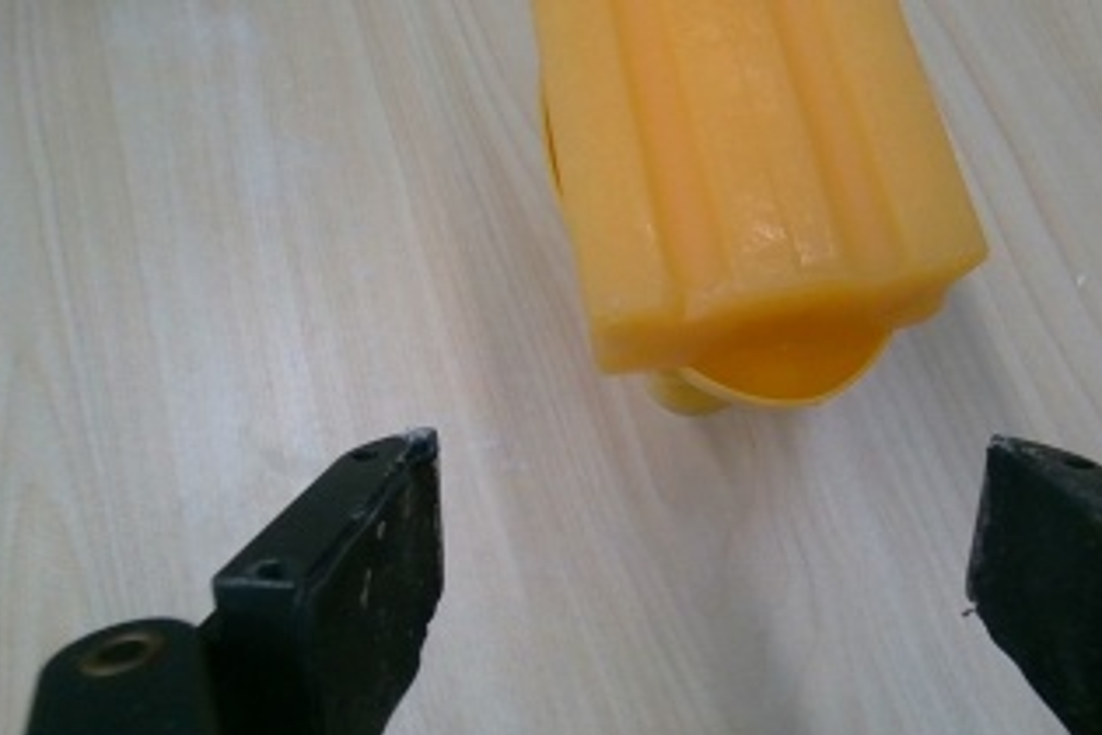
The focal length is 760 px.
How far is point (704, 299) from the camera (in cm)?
13.0
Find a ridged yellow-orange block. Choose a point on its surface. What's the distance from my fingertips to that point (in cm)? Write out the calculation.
Where the fingertips would meet: at (692, 463), depth ≈ 11.2 cm
Ridged yellow-orange block: at (771, 208), depth ≈ 13.4 cm
Forward = object depth - fingertip depth = 13.4 - 11.2 = 2.2 cm
Right of the fingertips ≈ 1.6 cm
Down from the fingertips ≈ -4.4 cm
Total distance = √(forward² + right² + down²) = √(2.2² + 1.6² + (-4.4)²) = 5.2 cm
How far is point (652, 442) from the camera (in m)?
0.210
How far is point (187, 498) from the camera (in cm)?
20.7
